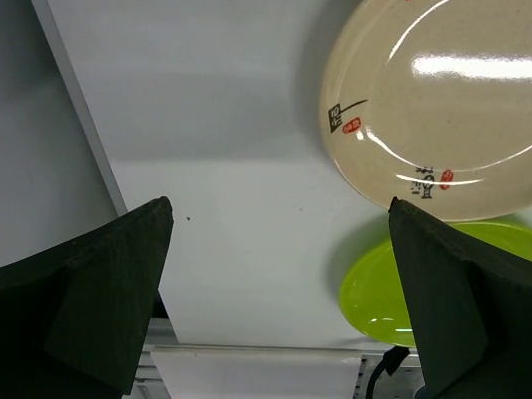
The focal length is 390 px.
Question: Where would you grab the lime green plate near (x=373, y=295), its left or right side, to pull it in toward the middle of the image?
Answer: left

Question: Would tapping the lime green plate near (x=373, y=295) from the left move it closer to the middle of the image?
Answer: no

